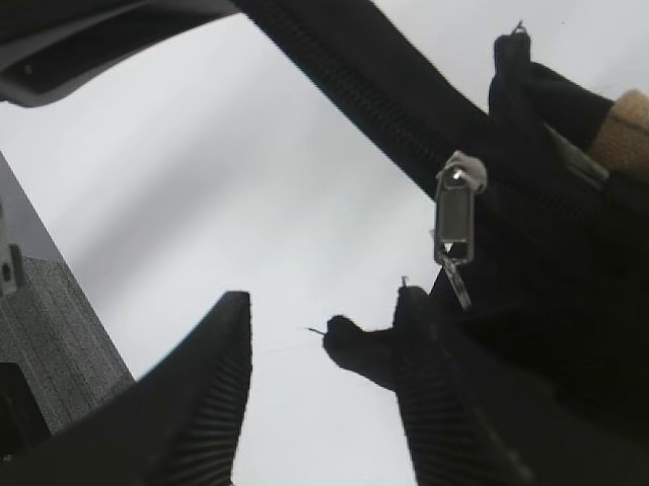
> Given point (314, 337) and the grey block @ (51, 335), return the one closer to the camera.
Looks like point (314, 337).
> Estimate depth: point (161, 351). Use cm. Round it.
Around 40 cm.
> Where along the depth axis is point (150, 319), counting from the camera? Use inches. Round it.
Looks like 16 in.
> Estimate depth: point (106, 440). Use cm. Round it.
Somewhere near 6 cm.
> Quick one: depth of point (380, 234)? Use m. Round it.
That's 0.35 m.
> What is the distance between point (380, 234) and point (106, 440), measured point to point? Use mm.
Around 294 mm.
